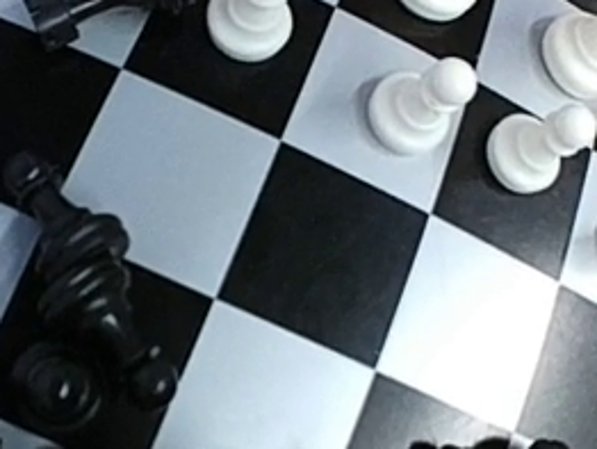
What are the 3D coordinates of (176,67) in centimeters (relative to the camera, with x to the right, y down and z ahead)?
(-2.2, -2.9, 14.0)

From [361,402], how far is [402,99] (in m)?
0.055

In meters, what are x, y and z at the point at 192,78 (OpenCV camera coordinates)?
(-0.019, -0.027, 0.140)

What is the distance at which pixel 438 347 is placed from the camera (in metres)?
0.143

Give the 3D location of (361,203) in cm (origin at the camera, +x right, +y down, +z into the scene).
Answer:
(1.2, -0.4, 14.4)

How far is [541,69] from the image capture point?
0.163m

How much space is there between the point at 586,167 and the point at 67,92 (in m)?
0.107

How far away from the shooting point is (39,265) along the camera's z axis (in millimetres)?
115

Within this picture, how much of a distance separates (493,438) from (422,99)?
6.4 cm

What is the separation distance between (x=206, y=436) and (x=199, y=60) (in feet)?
0.220

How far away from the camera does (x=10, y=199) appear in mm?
126

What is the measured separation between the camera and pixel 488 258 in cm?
15.0

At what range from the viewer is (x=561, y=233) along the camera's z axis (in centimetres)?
15.6

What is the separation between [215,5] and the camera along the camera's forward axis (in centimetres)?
13.9

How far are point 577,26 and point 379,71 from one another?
0.046m

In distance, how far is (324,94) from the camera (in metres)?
0.147

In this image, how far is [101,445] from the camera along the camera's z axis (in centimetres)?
12.2

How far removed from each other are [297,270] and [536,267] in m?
0.050
